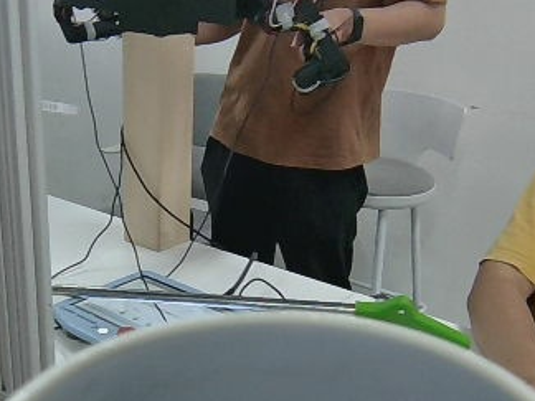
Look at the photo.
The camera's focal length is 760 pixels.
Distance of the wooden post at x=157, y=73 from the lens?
1354 mm
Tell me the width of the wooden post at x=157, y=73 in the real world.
124 mm
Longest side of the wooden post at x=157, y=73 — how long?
389 mm
